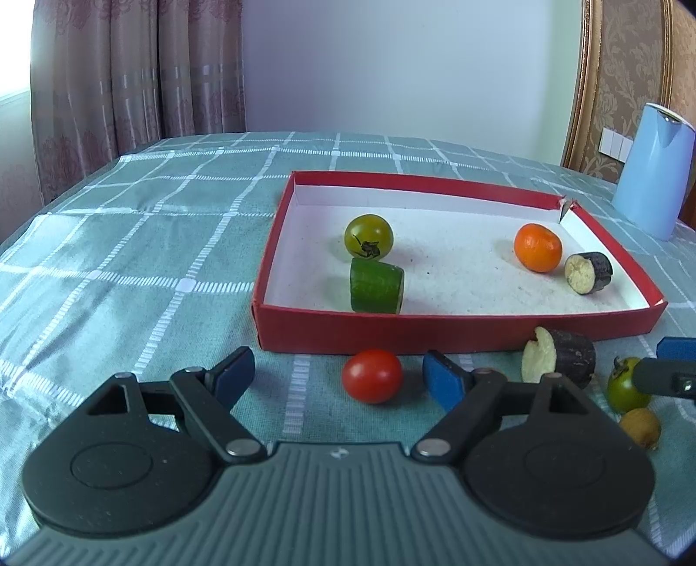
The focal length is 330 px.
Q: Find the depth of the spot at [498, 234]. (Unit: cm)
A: 28.8 cm, roughly.
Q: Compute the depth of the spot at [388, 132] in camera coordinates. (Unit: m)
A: About 1.081 m.
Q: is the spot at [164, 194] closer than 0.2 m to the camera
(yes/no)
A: No
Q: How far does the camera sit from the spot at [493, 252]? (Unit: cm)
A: That's 26.1 cm.
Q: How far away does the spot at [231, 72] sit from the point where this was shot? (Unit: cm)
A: That's 105.0 cm.
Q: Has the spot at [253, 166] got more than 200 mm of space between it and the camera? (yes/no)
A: Yes
